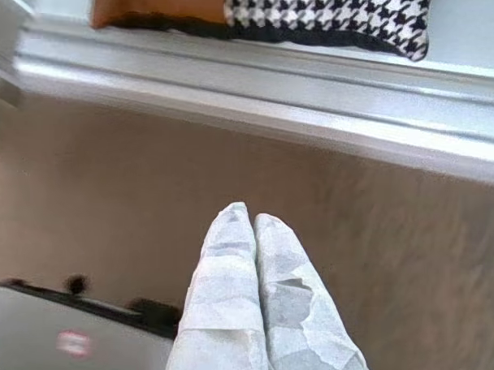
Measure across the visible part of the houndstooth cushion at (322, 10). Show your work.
Actual size ≈ 22.5 cm
Edges: (224, 10), (427, 10)
Size in pixels = 427 - 224 = 203 px
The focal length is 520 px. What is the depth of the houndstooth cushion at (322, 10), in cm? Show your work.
Depth = focal length * actual size / size in pixels = 520 * 22.5 / 203 = 57.6 cm
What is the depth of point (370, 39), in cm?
56.3
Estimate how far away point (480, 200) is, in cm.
65.9
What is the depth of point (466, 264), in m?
0.660
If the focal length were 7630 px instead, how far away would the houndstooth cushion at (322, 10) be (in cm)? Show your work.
Depth = focal length * actual size / size in pixels = 7630 * 22.5 / 203 = 845.7 cm
